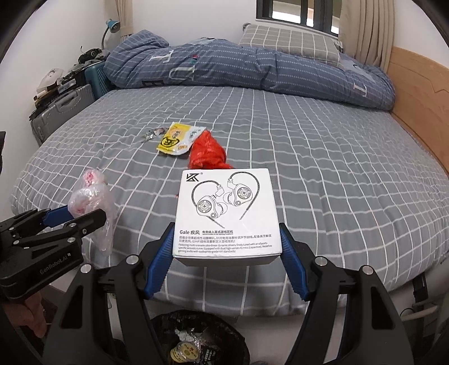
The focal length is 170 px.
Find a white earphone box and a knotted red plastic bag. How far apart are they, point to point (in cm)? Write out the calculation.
White earphone box: at (226, 223), depth ≈ 11.0 cm
Knotted red plastic bag: at (208, 155), depth ≈ 26.2 cm
Difference across the image ≈ 7.5 cm
Depth difference = 26.2 - 11.0 = 15.2 cm
Distance = √(difference across the image² + depth difference²) = √(7.5² + 15.2²) = 16.9 cm
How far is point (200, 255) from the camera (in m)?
0.098
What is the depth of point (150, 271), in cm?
6.9
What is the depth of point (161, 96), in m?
0.678
